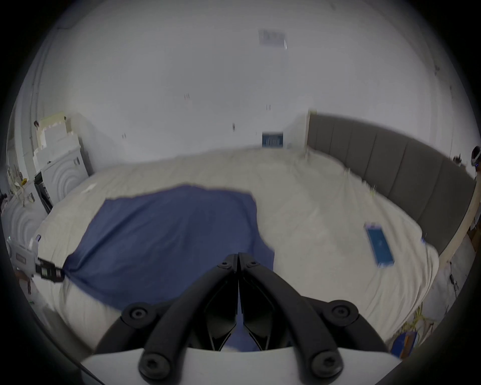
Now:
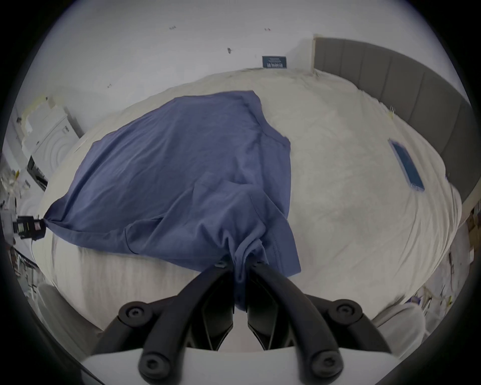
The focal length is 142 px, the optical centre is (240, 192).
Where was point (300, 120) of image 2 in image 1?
[285, 225]
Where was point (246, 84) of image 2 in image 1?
[246, 174]
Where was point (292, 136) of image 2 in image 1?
[277, 242]
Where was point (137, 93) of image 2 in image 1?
[149, 154]
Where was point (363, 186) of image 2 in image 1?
[328, 280]
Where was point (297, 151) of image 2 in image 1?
[279, 257]
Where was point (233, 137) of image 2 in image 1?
[232, 245]
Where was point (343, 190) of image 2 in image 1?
[310, 287]
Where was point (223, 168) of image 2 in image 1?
hidden
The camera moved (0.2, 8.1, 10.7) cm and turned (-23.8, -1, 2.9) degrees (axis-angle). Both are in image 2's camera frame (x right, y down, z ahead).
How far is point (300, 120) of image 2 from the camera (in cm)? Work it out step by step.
In image 1: (285, 225)
Lens distortion: too large to triangulate
Estimated depth ≈ 26.8 cm
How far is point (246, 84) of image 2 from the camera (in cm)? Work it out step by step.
In image 1: (246, 174)
Lens distortion: too large to triangulate
Estimated depth ≈ 45.7 cm
